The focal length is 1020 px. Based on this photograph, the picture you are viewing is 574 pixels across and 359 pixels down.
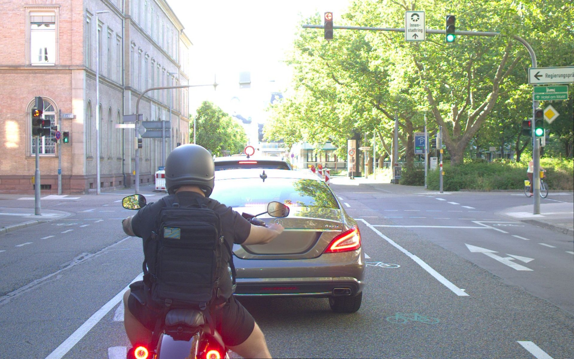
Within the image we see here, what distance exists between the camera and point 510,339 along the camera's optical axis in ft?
29.3

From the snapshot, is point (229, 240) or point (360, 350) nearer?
point (229, 240)

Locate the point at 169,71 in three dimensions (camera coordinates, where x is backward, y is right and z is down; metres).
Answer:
(-76.44, -8.66, -7.75)

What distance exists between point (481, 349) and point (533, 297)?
3526mm

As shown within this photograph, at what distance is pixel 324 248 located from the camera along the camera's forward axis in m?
9.18

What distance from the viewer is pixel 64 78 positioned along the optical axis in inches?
1904

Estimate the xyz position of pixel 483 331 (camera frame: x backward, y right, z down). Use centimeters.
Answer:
(-930, 180, 141)

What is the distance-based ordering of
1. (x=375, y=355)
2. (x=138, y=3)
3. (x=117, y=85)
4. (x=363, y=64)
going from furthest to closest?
(x=363, y=64) > (x=138, y=3) > (x=117, y=85) > (x=375, y=355)

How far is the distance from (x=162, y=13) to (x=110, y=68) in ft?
66.1

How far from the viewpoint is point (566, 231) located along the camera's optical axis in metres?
24.4

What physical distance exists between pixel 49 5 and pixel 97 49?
3.52 meters

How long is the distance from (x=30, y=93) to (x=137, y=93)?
12778 mm

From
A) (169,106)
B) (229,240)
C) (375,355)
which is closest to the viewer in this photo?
(229,240)

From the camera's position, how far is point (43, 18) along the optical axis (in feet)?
159

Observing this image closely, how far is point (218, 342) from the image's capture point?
4858 millimetres

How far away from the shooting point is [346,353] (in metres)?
8.18

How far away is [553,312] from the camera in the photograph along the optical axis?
1071cm

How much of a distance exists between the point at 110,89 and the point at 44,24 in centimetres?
573

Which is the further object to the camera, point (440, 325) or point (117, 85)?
point (117, 85)

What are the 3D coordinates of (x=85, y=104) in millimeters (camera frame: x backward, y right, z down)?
(-48283, -9435, -3338)

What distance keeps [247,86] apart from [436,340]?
43.4 meters

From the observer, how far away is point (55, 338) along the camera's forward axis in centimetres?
904

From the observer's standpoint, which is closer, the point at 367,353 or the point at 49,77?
the point at 367,353
